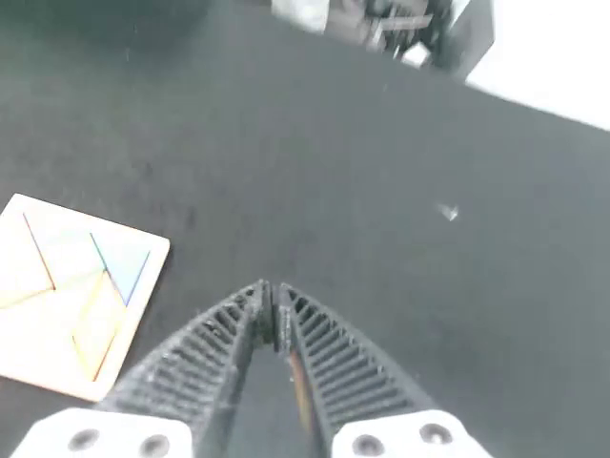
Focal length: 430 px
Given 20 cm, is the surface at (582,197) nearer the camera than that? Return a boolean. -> false
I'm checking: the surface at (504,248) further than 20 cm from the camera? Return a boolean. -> true
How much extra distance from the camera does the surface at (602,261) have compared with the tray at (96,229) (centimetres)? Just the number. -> 8.1
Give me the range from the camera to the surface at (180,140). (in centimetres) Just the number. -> 37.6
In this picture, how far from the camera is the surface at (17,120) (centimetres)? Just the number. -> 35.7
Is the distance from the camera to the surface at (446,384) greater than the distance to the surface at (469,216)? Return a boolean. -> false
